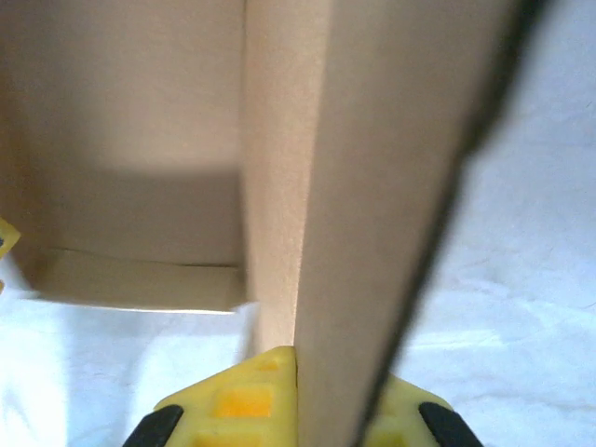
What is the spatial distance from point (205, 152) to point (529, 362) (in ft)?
0.947

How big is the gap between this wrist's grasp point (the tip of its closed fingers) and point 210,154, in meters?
0.162

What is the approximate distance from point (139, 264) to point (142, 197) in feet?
0.175

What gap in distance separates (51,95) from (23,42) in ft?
0.085

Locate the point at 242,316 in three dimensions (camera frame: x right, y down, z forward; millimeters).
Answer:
(-46, 83, 331)

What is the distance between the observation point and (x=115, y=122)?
8.17 inches

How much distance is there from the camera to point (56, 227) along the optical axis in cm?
23.4

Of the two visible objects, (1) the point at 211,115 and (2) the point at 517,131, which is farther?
(2) the point at 517,131

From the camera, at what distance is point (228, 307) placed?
25.2cm

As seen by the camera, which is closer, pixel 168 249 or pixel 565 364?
pixel 168 249

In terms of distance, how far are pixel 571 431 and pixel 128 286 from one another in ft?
1.150

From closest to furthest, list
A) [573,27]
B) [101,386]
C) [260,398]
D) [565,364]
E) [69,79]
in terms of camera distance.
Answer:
1. [260,398]
2. [69,79]
3. [573,27]
4. [565,364]
5. [101,386]

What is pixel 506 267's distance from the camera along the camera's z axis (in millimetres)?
278

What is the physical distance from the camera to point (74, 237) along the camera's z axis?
0.240 m

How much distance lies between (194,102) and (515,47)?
22.8cm

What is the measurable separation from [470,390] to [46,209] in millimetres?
339

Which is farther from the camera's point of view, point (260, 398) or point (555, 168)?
point (555, 168)

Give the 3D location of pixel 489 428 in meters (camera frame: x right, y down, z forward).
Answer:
(0.160, 0.167, 0.296)

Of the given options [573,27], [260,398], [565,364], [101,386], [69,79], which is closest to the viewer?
[260,398]

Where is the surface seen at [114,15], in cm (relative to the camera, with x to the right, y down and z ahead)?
(-9.1, -10.6, 18.4)

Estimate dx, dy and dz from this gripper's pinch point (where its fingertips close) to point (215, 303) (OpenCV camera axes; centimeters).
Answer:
(-5.5, 1.9, 16.0)

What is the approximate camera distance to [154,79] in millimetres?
200

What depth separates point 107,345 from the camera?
36.9 cm

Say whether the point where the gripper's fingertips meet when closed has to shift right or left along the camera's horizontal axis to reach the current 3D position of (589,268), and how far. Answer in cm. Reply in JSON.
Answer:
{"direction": "right", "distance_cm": 21.5}

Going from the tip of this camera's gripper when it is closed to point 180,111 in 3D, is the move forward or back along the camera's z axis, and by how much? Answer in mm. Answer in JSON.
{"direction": "forward", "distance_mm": 117}

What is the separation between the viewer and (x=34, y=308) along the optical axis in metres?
0.384

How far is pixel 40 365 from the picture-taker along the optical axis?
392mm
